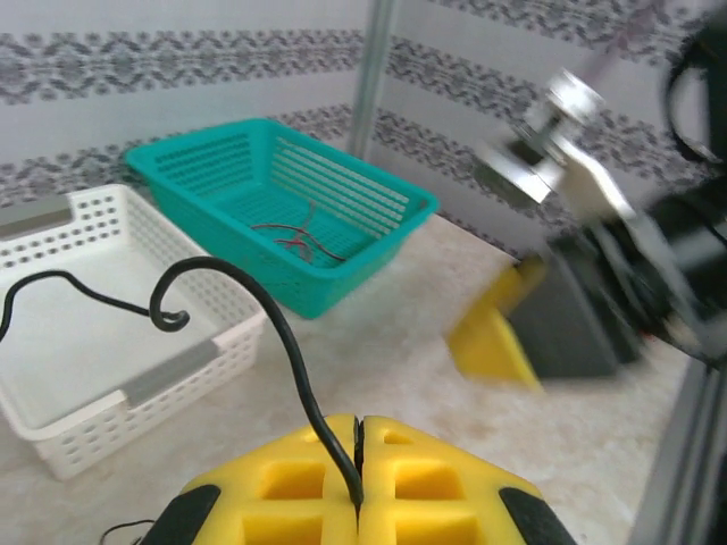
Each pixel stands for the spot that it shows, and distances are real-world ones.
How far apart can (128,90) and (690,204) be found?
0.603 metres

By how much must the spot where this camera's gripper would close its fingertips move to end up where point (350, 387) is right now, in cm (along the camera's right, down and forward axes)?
(-0.7, 8.3, 37.5)

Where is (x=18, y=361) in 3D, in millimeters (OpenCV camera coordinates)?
(-322, 82, 422)

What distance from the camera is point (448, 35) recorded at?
29.22 inches

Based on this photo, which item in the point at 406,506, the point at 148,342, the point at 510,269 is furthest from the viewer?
the point at 148,342

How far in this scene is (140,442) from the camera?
0.384 metres

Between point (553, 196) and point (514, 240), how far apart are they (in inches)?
4.16

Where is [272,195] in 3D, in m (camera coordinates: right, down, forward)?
(-0.139, -0.133, 0.740)

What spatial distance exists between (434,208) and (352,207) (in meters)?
0.146

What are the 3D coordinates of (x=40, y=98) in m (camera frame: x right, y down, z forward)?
(-0.354, -0.200, 0.495)

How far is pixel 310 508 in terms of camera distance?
2.36 inches

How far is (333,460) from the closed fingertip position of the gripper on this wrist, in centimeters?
2.3

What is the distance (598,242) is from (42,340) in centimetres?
49.7

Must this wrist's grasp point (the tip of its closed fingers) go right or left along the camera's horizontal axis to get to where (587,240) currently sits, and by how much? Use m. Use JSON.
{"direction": "right", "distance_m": 0.098}

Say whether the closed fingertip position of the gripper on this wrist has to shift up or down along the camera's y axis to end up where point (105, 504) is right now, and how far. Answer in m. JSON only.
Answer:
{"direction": "down", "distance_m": 0.143}

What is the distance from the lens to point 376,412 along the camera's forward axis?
451mm

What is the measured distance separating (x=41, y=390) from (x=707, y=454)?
0.679 m

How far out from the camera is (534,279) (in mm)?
188

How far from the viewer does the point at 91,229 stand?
541 millimetres

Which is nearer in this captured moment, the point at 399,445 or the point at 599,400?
the point at 399,445

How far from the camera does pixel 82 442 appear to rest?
13.07 inches

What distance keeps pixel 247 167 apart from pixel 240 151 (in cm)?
3.0

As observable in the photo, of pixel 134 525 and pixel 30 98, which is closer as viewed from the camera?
pixel 134 525

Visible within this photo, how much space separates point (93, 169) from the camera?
0.579 metres

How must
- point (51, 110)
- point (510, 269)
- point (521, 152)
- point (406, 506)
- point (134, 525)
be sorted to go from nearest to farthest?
point (406, 506), point (521, 152), point (510, 269), point (134, 525), point (51, 110)

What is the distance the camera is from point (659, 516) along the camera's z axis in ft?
1.361

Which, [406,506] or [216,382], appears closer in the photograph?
[406,506]
